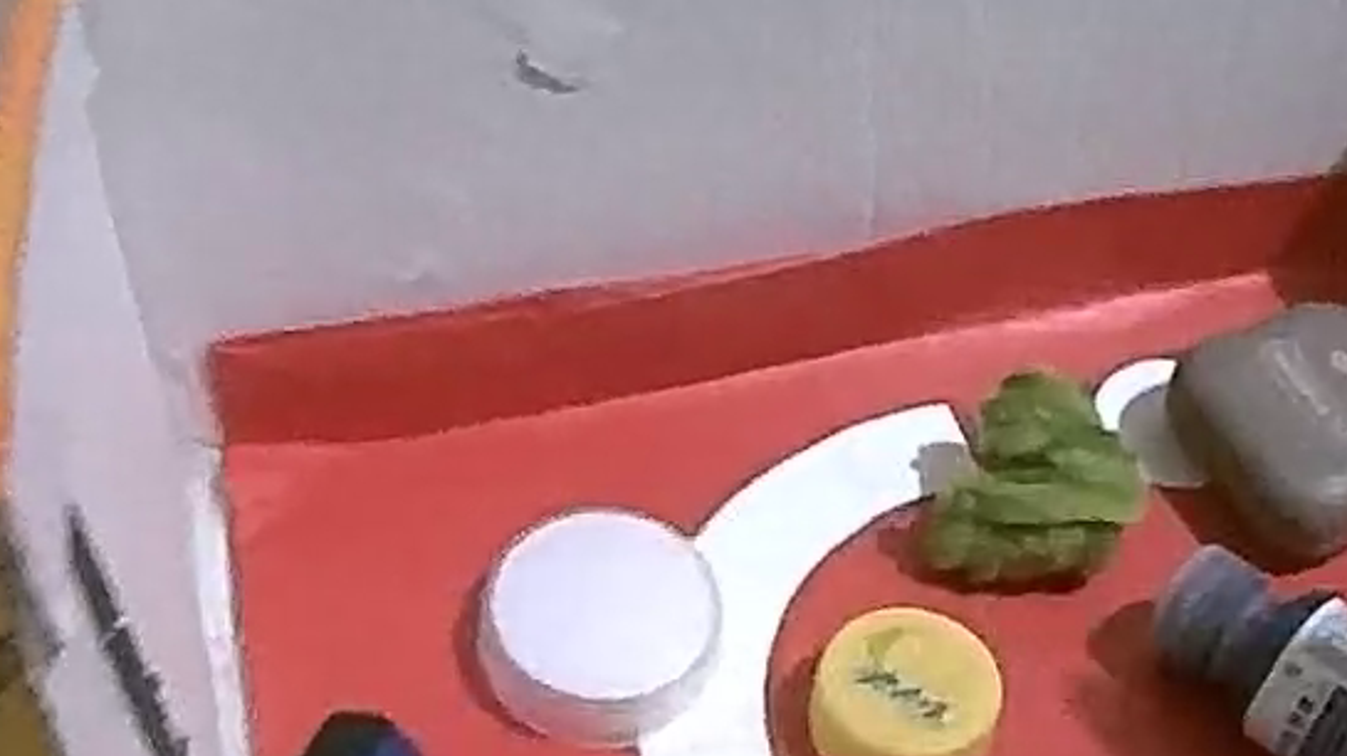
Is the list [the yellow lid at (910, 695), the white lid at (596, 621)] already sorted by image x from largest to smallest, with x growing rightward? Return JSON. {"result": "yes"}
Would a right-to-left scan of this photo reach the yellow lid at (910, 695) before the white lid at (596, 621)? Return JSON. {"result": "yes"}
